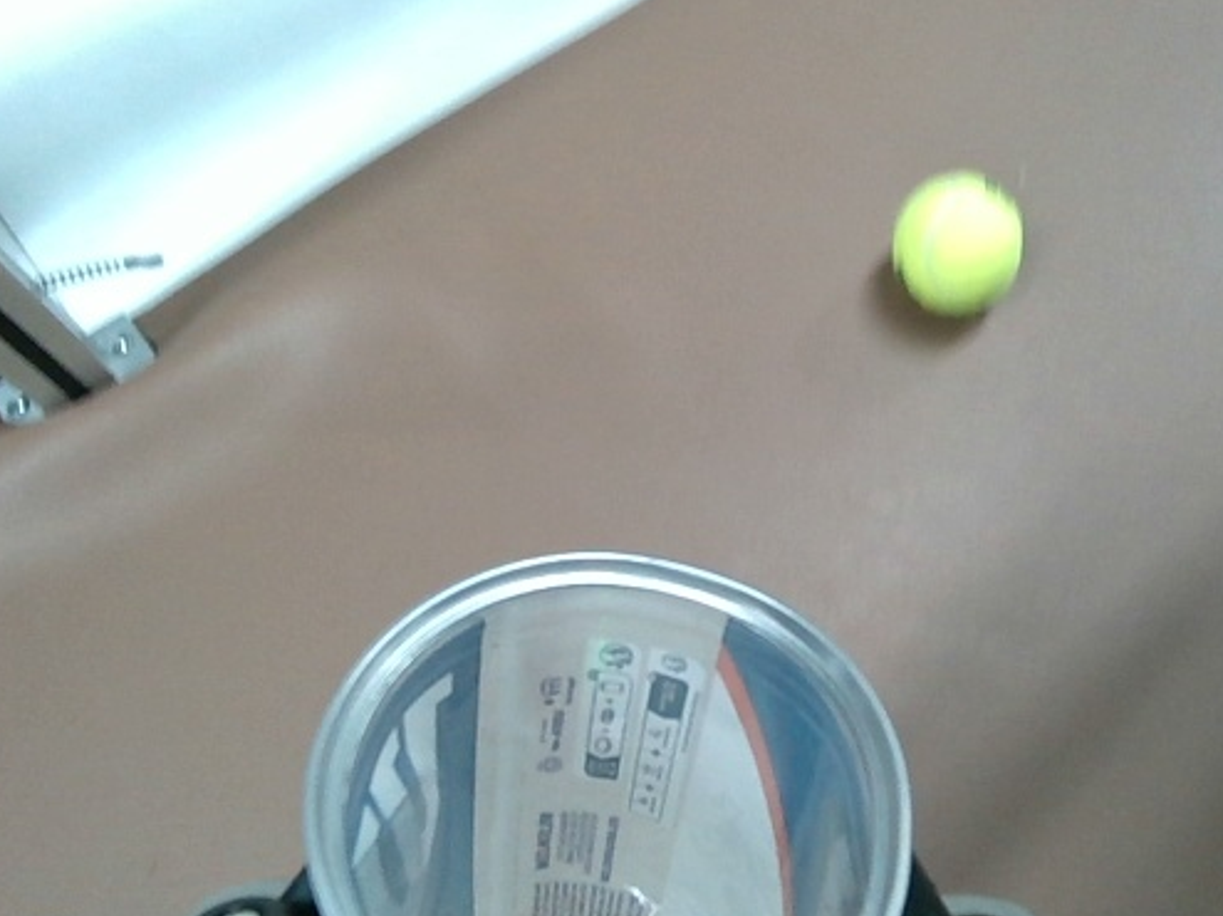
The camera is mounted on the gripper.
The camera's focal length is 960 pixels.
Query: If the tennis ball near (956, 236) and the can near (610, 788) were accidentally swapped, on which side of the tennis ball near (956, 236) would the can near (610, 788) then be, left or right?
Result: right
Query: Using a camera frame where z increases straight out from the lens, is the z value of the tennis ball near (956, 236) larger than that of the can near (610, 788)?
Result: yes
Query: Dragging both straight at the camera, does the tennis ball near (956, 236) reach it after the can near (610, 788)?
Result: yes
